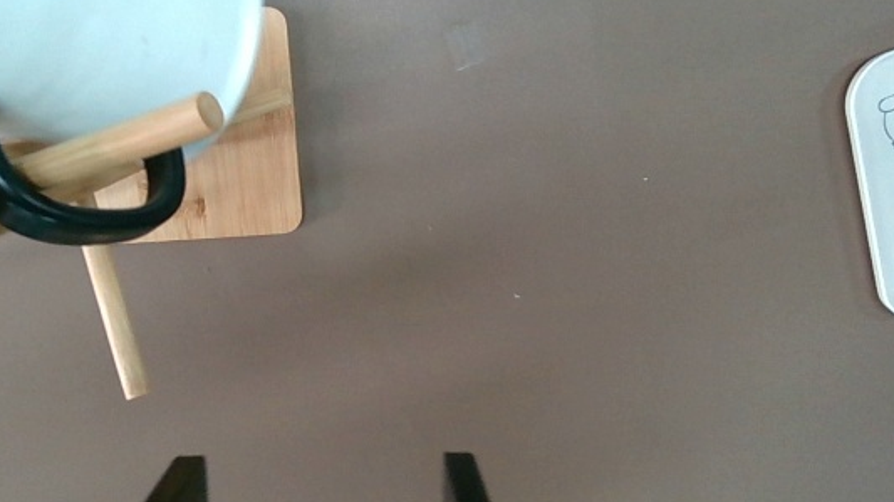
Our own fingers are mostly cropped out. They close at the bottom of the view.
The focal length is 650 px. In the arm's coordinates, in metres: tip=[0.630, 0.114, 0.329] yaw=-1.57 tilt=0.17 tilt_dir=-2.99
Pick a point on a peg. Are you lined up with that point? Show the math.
Peg: at (111, 151)
Where the gripper would land: (341, 210)
Offset right in the image ≈ -0.048 m
Offset up in the image ≈ 0.084 m
Image right, in the arm's axes = (cos(yaw), sin(yaw)) = (cos(-1.57), sin(-1.57)) = (0.001, -1.000)
Image up, in the arm's axes = (-sin(yaw), cos(yaw)) = (1.000, 0.001)
Move = offset right × image right + offset up × image up = -0.048 × (0.001, -1.000) + 0.084 × (1.000, 0.001) = (0.084, 0.048) m
New position = tip + move = (0.630, 0.114) + (0.084, 0.048) = (0.714, 0.162) m
Length of the move = √(0.084² + 0.048²) = 0.097 m
Lined up (within 0.02 m)? 0.097 ≥ 0.02, so no
